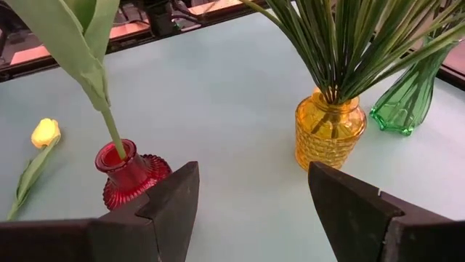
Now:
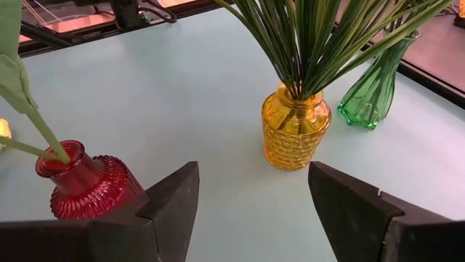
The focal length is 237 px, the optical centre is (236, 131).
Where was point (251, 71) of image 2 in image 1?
[281, 76]
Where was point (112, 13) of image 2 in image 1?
[146, 21]
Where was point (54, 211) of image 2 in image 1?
[107, 203]
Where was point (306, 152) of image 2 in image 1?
[339, 156]
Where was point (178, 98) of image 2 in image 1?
[209, 102]
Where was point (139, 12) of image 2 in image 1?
[172, 20]
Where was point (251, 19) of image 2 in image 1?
[289, 24]
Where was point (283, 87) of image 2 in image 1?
[318, 92]
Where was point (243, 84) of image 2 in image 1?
[272, 88]
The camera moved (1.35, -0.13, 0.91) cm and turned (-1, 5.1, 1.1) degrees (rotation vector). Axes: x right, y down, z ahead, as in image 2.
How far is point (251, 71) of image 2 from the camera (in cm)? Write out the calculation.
Same point in image 1: (281, 76)
Lens distortion: small
Corrected for the turn = (281, 76) rotated by (1, -5.1, -1.1) degrees = (259, 72)
Disparity in x = 259 - 251 = 8 px, too small to triangulate
Depth by eye ≈ 42.0 cm
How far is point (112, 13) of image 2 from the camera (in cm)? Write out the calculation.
Same point in image 1: (146, 21)
Lens distortion: small
Corrected for the turn = (146, 21) rotated by (1, -5.1, -1.1) degrees = (118, 13)
Disparity in x = 118 - 112 = 6 px, too small to triangulate
Depth by eye ≈ 54.2 cm
